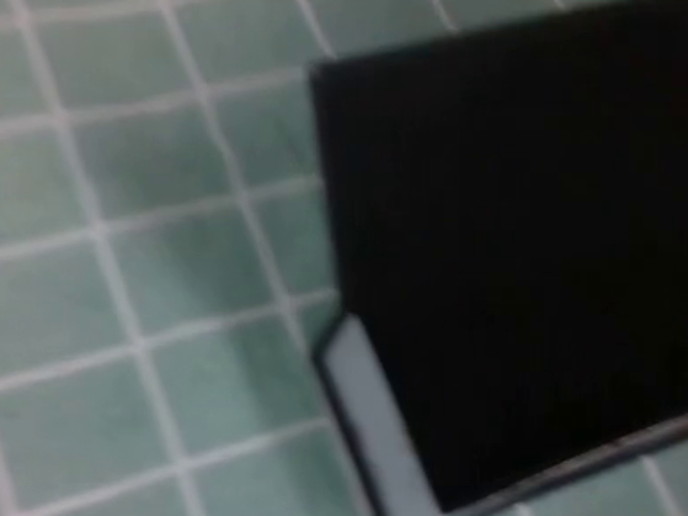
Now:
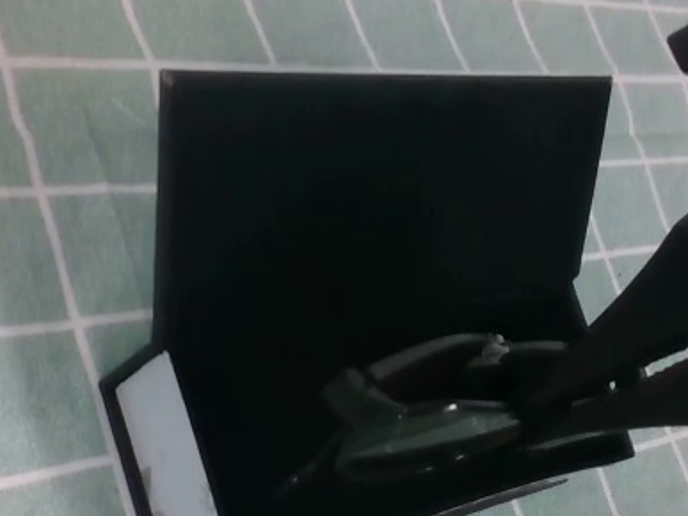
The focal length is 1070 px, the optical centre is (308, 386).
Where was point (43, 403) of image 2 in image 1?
[259, 378]
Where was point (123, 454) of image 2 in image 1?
[336, 414]
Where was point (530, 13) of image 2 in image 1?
out of view
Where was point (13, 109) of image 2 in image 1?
[211, 129]
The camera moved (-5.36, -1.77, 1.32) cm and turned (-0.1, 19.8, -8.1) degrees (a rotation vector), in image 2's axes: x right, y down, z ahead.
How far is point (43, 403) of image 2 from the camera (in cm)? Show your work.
In image 1: (259, 378)
Lens distortion: small
Without the rotation = (259, 378) rotated by (0.1, -19.8, 8.1) degrees = (-130, 340)
Shift in x = -130 − 43 = -173 px
Pixels from centre = -130 − 308 = -438 px
Depth = (focal length × move right − pixels from centre × move ahead) ÷ shift = (1070 × (-5.36) − (-438) × 1.32) ÷ (-173) = (-5735.2 − (-578.16)) ÷ (-173) = -5157.04 ÷ (-173) = 29.8 cm
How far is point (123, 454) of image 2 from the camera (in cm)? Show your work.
In image 1: (336, 414)
Lens distortion: small
Without the rotation = (336, 414) rotated by (0.1, -19.8, 8.1) degrees = (-49, 390)
Shift in x = -49 − 123 = -172 px
Pixels from centre = -49 − 308 = -357 px
Depth = (focal length × move right − pixels from centre × move ahead) ÷ shift = (1070 × (-5.36) − (-357) × 1.32) ÷ (-172) = (-5735.2 − (-471.24)) ÷ (-172) = -5263.96 ÷ (-172) = 30.6 cm
